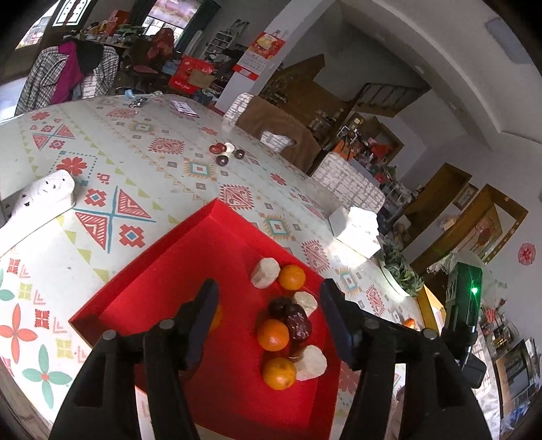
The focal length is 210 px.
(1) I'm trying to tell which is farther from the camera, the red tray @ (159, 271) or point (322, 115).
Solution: point (322, 115)
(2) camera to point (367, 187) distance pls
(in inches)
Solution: 36.8 inches
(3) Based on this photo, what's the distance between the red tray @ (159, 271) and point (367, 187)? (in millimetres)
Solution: 986 millimetres
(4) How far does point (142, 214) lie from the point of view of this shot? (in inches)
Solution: 8.6 inches
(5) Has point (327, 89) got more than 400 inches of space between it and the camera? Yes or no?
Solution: no
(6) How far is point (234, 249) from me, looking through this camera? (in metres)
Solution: 0.267 metres
